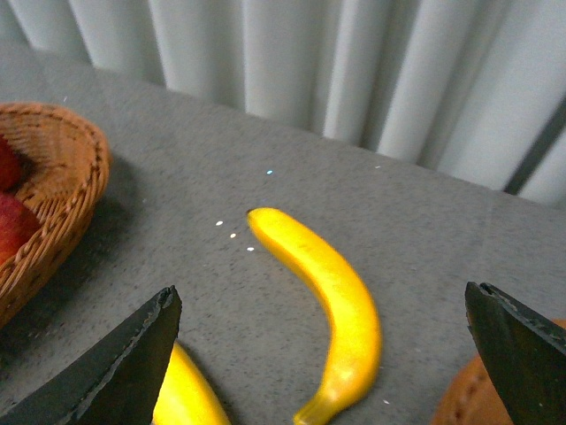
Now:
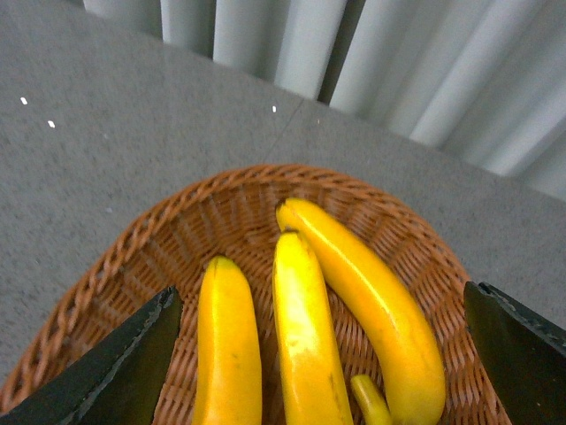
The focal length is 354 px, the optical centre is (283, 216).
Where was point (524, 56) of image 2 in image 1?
out of view
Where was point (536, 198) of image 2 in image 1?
out of view
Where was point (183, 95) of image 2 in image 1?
[365, 200]
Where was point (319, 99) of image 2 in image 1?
[506, 187]
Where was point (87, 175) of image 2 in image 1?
[302, 314]
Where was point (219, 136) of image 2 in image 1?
[422, 250]
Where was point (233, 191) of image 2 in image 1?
hidden
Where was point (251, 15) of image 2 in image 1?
[432, 109]
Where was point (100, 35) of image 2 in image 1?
[266, 142]
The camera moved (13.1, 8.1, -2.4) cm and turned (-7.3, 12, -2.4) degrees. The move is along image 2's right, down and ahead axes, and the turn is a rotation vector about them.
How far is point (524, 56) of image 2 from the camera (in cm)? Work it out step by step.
In image 1: out of view, so can't triangulate
Depth ≈ 38.6 cm
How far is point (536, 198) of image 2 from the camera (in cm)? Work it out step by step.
In image 1: out of view, so can't triangulate
Depth ≈ 45.1 cm
